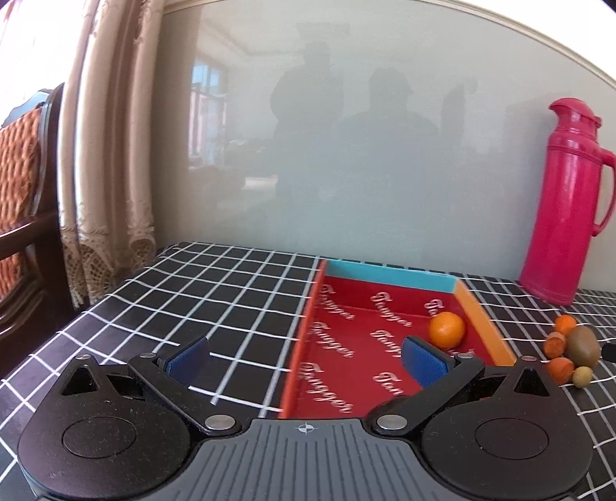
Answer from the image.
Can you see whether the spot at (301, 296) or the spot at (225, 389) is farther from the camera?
spot at (301, 296)
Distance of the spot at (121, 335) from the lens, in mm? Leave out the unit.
244
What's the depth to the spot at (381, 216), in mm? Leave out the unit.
519
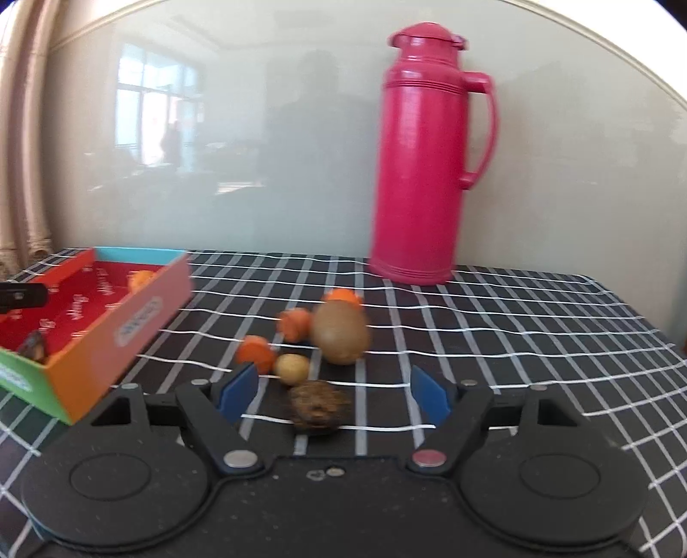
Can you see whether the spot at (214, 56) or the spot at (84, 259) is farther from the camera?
spot at (214, 56)
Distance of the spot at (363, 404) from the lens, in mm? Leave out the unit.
224
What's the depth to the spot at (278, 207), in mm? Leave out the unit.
528
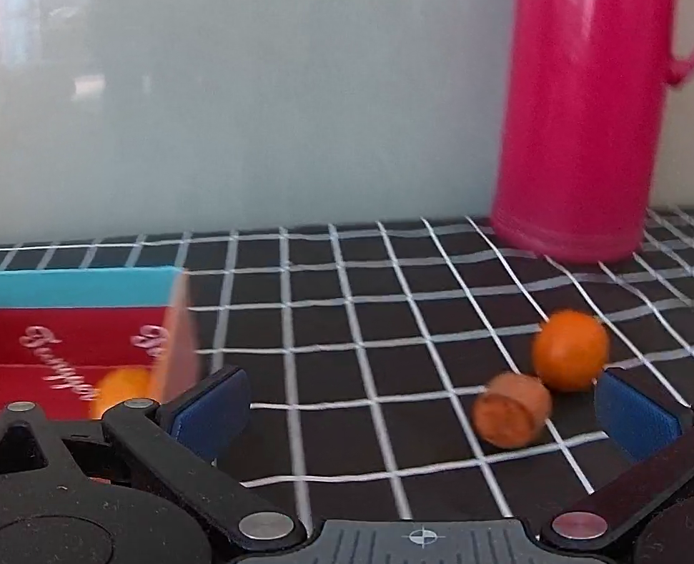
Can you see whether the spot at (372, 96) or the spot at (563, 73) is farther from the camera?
spot at (372, 96)
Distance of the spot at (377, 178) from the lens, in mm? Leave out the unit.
455
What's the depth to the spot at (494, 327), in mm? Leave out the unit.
301
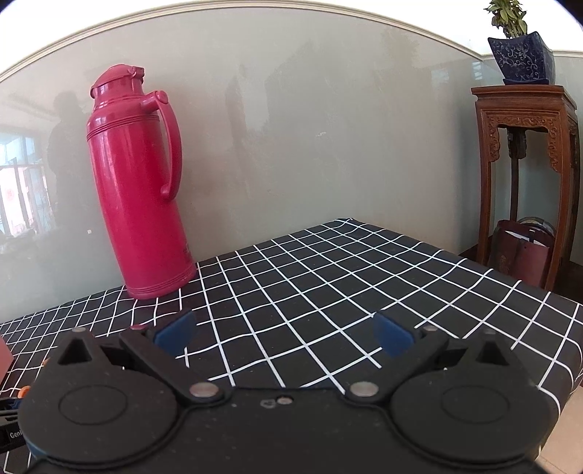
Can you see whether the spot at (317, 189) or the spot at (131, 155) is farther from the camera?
spot at (317, 189)
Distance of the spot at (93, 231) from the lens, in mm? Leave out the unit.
429
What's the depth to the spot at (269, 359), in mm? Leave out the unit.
234
